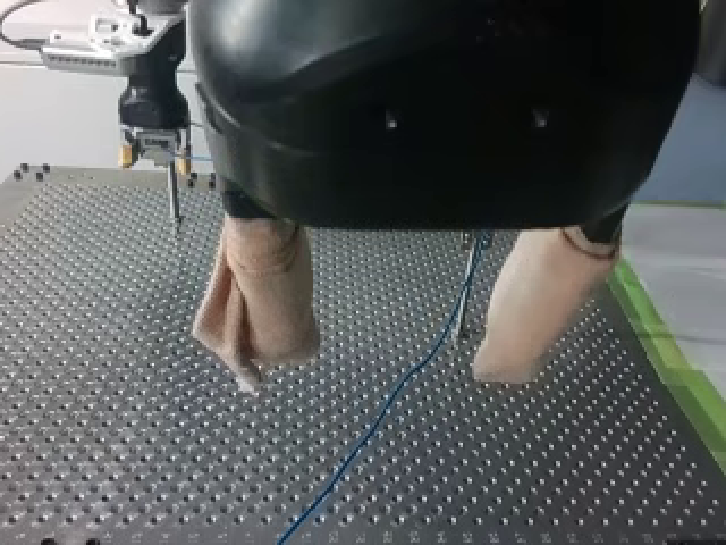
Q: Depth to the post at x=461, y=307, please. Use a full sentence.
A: The distance between the lens and the post at x=461, y=307 is 72.5cm.
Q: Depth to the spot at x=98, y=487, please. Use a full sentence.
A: The distance between the lens and the spot at x=98, y=487 is 52.5cm.
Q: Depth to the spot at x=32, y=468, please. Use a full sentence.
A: The distance between the lens and the spot at x=32, y=468 is 53.6cm.
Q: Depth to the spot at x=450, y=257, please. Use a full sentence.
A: The distance between the lens and the spot at x=450, y=257 is 87.9cm.
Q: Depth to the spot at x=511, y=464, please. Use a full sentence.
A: The distance between the lens and the spot at x=511, y=464 is 57.6cm.
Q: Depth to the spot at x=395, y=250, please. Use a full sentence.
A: The distance between the lens and the spot at x=395, y=250 is 88.5cm.
